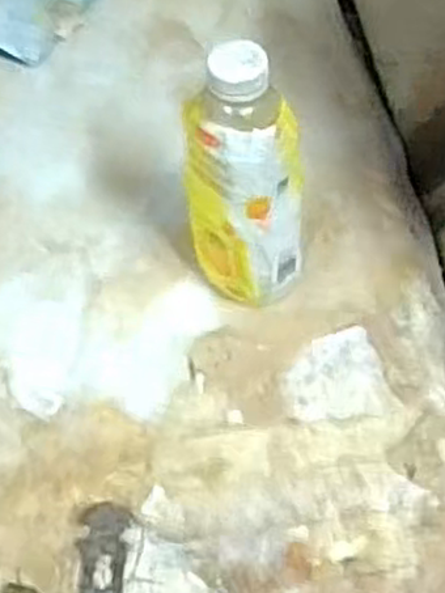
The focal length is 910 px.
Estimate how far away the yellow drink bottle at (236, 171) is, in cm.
65.4
